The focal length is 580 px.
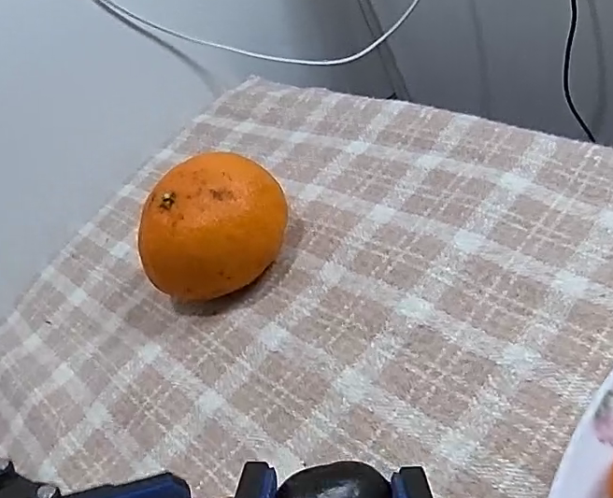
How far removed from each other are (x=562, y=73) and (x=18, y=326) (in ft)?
1.478

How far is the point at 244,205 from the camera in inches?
9.76

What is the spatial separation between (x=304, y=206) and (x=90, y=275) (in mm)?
145

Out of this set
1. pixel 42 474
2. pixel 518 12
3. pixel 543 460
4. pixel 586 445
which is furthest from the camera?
pixel 518 12

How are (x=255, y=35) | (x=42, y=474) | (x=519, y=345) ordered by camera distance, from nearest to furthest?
(x=519, y=345) < (x=42, y=474) < (x=255, y=35)

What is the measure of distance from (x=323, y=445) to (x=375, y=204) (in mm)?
123

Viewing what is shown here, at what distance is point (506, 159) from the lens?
25.7cm

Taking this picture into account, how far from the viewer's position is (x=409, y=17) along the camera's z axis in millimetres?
502

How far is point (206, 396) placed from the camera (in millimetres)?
236

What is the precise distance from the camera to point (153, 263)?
0.255m

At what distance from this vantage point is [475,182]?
0.254 metres

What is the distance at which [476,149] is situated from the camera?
0.270 metres

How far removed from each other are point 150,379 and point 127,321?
51mm

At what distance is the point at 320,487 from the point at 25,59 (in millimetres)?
342

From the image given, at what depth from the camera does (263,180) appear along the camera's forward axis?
260mm

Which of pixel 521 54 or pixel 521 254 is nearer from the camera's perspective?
pixel 521 254

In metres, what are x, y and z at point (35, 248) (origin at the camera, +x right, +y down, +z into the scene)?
(-0.188, -0.006, 0.370)

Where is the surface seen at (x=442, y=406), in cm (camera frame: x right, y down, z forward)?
(4.7, 5.4, 19.0)

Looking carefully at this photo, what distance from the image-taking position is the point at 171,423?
0.233 metres

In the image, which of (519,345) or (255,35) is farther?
(255,35)

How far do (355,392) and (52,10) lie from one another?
0.314 m

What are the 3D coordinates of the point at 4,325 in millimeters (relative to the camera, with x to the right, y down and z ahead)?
(-204, 45, 348)

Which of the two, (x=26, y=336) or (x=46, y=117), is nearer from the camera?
(x=26, y=336)
